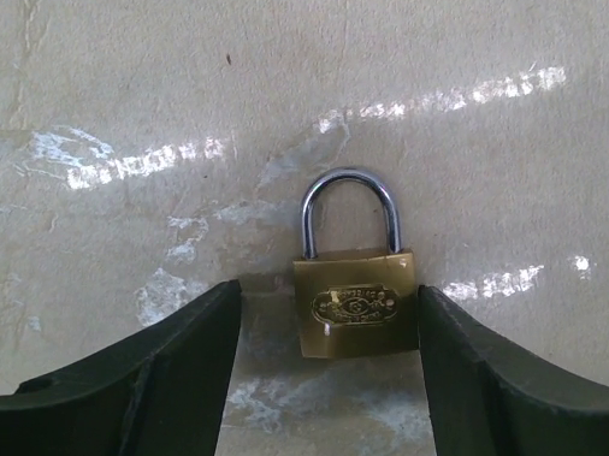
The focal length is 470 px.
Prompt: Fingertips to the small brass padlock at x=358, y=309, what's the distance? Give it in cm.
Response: 1.1 cm

